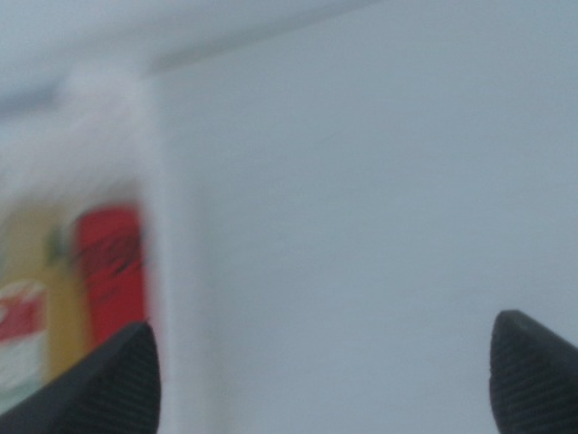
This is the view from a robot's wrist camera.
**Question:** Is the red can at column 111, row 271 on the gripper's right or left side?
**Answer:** left

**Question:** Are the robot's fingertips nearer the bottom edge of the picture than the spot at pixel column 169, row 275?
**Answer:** yes

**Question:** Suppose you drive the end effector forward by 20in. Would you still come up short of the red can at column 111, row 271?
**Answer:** no

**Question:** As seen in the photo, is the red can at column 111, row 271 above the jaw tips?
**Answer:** yes

